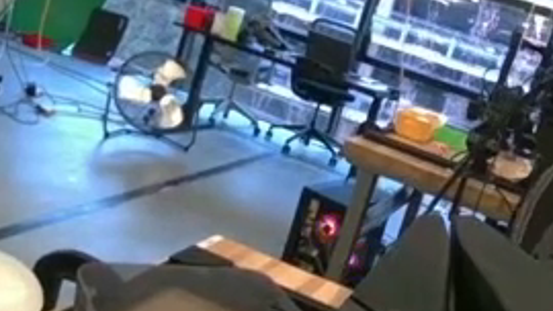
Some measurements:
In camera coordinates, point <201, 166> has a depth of 14.1 feet.
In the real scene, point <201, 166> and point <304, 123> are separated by 3.1 feet, point to point.
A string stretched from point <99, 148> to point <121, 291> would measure 11.6 feet.
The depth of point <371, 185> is 6.8 feet.
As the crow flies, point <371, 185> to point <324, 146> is 9.2 feet.
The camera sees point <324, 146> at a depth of 16.0 feet.
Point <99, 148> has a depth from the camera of 13.5 feet.
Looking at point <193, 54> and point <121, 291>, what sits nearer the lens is point <121, 291>.
